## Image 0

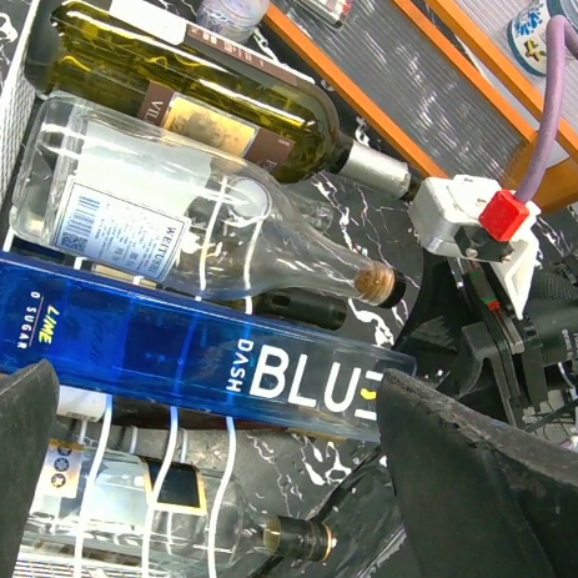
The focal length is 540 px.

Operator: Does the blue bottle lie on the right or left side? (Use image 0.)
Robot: left
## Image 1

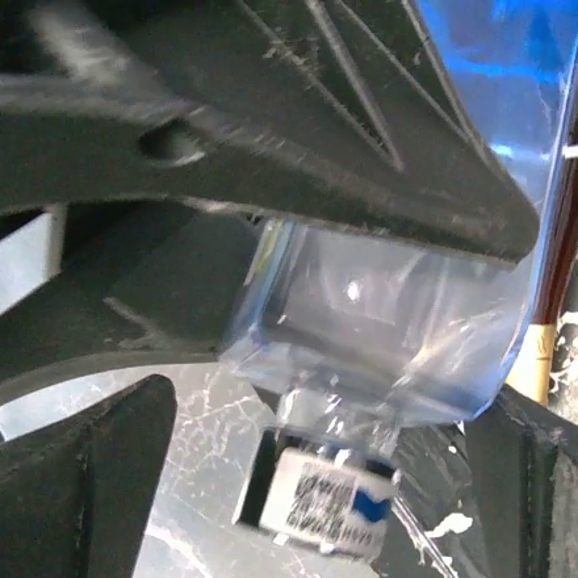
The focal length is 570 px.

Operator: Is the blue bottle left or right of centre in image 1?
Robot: right
